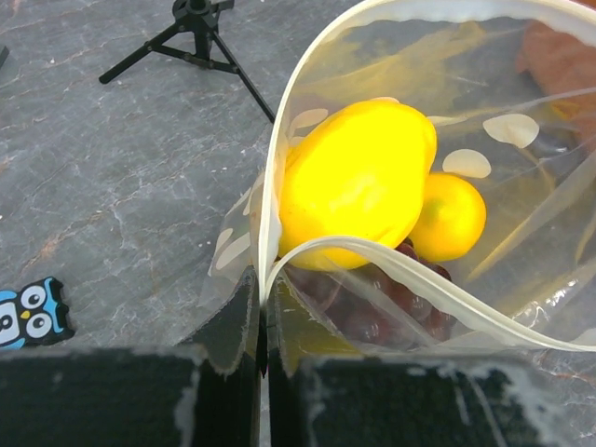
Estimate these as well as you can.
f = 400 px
### Give me the range from the camera to the spot at pixel (69, 140). Measure in centimeters. Digits only.
37.1

### Camera-wise, the spot at pixel (146, 292) or the spot at pixel (240, 65), which is closer?
spot at pixel (146, 292)

### i need the depth for the spot at pixel (6, 174)
Measure in centimeters. Digits only.
34.8

### The spot at pixel (589, 427) to the spot at pixel (146, 292), how far in centimeters? Digits only.
36.1

### Check which of the spot at pixel (394, 209) and the spot at pixel (589, 427) is farther from the camera.
spot at pixel (589, 427)

### Is the spot at pixel (581, 146) less than 8 centimetres from the camera?
No

